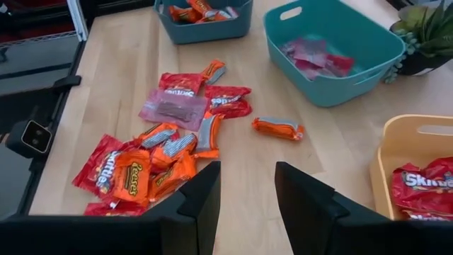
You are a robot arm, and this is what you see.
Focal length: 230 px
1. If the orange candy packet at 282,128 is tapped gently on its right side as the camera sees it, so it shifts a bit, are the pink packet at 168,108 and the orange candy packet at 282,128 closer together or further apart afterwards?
closer together
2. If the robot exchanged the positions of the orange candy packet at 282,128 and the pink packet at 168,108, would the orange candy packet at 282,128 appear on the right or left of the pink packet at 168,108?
left
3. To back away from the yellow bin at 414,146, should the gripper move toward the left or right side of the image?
left
